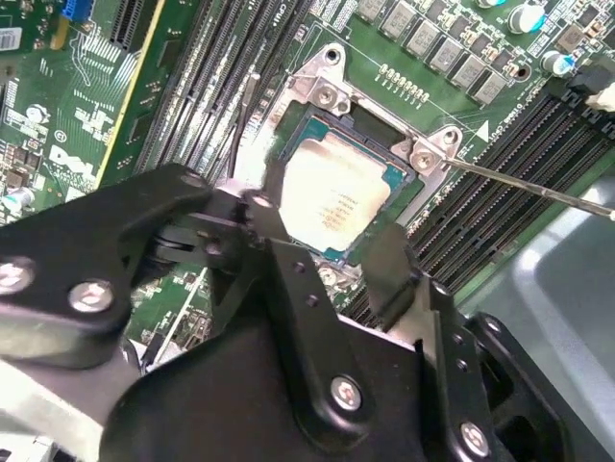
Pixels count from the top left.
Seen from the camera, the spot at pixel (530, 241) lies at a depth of 17 centimeters.
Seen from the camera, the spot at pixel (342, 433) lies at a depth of 6 centimeters.
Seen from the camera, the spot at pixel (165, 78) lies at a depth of 14 centimeters.
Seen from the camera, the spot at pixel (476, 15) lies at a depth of 13 centimeters.
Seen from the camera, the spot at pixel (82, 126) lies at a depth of 16 centimeters.
